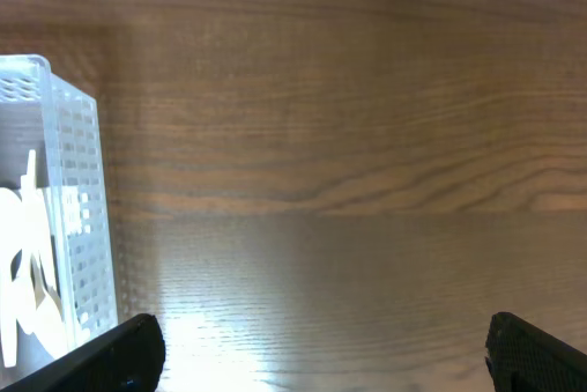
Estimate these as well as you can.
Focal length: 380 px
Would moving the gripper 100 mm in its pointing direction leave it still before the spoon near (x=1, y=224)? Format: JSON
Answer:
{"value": true}
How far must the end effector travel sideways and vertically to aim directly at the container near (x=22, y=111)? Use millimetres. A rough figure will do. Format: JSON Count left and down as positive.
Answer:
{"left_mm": 273, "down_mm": -9}
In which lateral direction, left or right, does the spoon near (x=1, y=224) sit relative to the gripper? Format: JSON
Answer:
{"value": "left"}
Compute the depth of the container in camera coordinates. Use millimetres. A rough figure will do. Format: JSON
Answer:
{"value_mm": 340}
